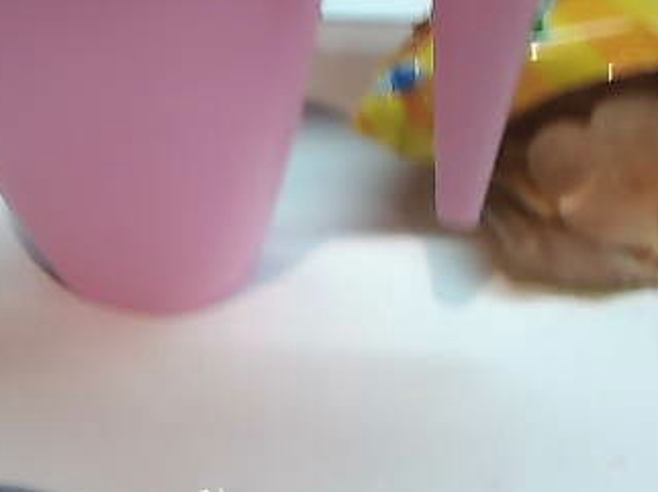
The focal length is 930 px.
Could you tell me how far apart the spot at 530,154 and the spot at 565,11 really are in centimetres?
5 cm
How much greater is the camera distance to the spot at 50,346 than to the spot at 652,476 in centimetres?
4 cm
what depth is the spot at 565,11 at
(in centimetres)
35 cm
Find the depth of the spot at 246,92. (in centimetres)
27 cm
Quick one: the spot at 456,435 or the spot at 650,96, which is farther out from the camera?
the spot at 650,96
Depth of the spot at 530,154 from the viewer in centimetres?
36 cm
